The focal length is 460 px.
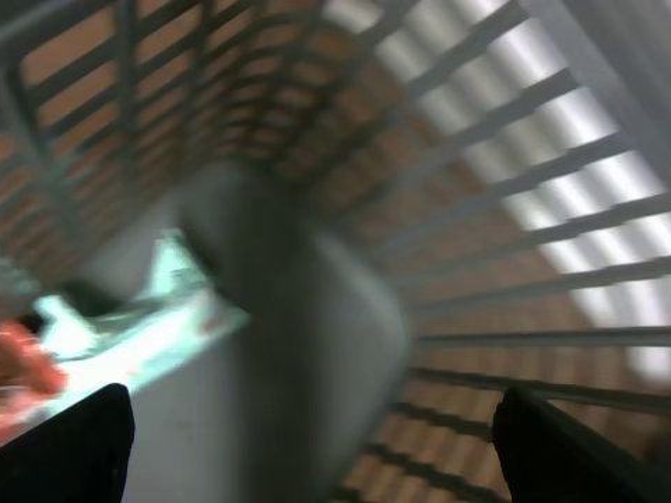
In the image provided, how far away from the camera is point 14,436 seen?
0.797ft

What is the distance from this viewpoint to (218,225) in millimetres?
327

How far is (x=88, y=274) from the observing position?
280 mm

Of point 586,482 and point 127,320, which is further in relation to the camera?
point 127,320

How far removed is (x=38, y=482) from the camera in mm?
66

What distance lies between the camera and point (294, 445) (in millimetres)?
321

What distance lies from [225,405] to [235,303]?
0.070m

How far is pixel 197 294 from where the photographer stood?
311 millimetres

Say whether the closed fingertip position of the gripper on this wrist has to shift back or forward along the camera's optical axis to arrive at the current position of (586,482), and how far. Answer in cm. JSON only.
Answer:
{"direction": "back", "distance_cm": 2.8}

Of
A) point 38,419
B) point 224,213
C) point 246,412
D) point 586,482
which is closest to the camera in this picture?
point 586,482

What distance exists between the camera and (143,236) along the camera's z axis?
0.983 feet

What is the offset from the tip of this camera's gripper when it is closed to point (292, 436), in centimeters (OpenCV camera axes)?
(-2.5, 9.8, 22.7)

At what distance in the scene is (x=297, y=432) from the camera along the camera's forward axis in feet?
1.063

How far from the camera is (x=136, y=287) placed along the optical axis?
294 mm

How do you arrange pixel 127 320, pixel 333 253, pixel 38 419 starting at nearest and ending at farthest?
pixel 38 419 → pixel 127 320 → pixel 333 253

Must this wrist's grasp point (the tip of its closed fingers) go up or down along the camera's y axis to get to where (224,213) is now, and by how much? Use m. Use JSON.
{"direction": "up", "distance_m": 0.062}

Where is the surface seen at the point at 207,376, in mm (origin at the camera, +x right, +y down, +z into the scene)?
(-87, 85, 303)

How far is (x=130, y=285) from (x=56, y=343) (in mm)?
55

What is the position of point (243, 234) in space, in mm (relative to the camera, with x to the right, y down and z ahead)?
(-68, -13, 333)

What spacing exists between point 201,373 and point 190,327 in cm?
3.2

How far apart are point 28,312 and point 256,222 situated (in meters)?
0.157

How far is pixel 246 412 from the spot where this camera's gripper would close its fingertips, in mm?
234

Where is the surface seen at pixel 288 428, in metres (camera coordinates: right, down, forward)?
(-0.034, 0.126, 0.322)

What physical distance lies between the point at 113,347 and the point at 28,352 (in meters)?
0.047

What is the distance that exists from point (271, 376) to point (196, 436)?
6.4 centimetres

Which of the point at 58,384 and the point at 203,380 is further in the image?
the point at 203,380
